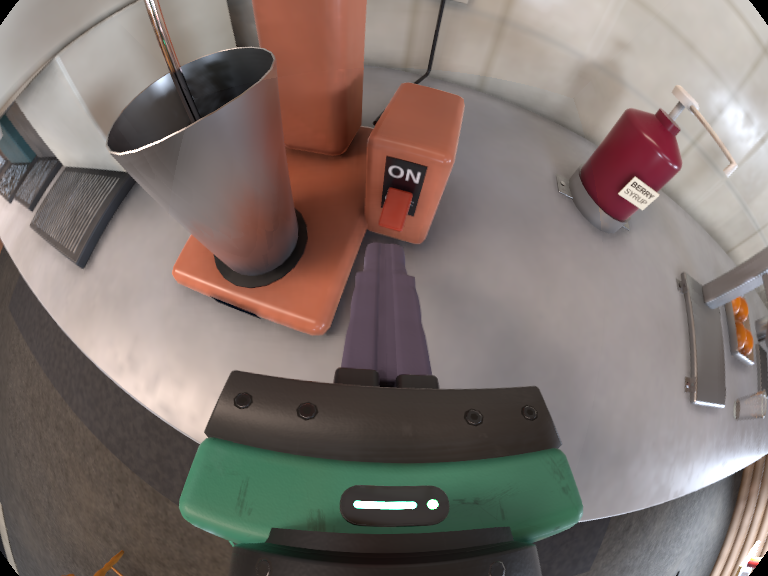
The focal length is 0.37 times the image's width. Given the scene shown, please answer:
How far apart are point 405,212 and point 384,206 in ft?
0.051

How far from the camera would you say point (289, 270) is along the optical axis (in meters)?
0.217

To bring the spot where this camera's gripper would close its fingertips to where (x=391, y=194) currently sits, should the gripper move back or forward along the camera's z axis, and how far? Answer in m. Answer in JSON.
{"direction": "forward", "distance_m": 0.026}

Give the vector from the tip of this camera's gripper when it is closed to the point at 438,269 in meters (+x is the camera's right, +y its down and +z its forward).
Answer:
(0.051, 0.002, 0.091)

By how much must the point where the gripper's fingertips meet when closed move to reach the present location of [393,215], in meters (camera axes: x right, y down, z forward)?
(0.007, -0.032, 0.026)

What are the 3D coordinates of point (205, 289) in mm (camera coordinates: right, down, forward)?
(-156, 1, 211)

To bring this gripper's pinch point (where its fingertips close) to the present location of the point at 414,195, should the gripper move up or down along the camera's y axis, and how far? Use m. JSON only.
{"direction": "up", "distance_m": 0.049}

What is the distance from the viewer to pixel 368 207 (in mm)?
230

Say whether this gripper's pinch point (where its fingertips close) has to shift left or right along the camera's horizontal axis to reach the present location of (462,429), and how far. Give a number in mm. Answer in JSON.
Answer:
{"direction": "right", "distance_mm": 17}

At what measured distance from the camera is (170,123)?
122 millimetres

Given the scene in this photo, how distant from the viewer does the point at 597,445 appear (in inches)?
7.86

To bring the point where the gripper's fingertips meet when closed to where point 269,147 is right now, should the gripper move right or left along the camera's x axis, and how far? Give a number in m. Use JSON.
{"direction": "left", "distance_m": 0.058}

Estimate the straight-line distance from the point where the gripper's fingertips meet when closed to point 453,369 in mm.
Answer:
120

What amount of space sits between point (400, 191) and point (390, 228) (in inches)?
1.10

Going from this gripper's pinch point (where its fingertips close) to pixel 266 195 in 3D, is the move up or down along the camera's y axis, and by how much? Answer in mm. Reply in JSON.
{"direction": "up", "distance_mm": 33}

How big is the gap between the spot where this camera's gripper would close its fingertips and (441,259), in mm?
110

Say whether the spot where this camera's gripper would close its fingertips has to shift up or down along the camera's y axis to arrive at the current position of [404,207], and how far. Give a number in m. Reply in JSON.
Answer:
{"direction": "up", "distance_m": 0.038}

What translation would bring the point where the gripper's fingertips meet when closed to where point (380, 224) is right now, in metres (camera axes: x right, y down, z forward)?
(-0.003, -0.026, 0.027)

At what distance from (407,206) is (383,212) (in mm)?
18

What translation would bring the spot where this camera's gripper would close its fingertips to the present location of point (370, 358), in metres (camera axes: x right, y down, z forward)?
(-0.004, 0.041, -0.084)
